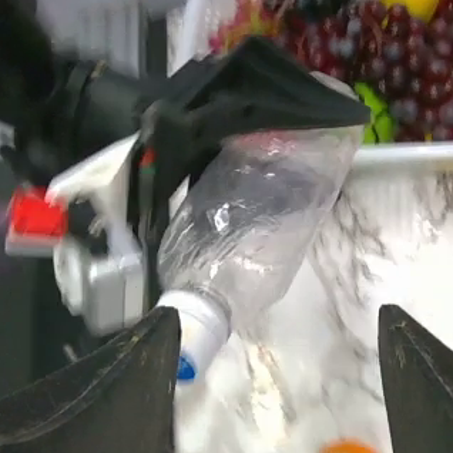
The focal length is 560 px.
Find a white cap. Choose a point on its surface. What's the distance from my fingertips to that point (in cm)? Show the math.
Where the fingertips would meet: pixel (277, 319), depth ≈ 14.9 cm
White cap: pixel (202, 319), depth ≈ 22.9 cm
Ahead = object depth - fingertip depth = 22.9 - 14.9 = 8.0 cm
Right of the fingertips ≈ -3.4 cm
Down from the fingertips ≈ 1.1 cm
Distance = sqrt(ahead^2 + right^2 + down^2) = sqrt(8.0^2 + (-3.4)^2 + 1.1^2) = 8.8 cm
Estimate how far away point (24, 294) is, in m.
0.605
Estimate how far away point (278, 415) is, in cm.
51.3
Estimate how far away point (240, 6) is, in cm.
59.5
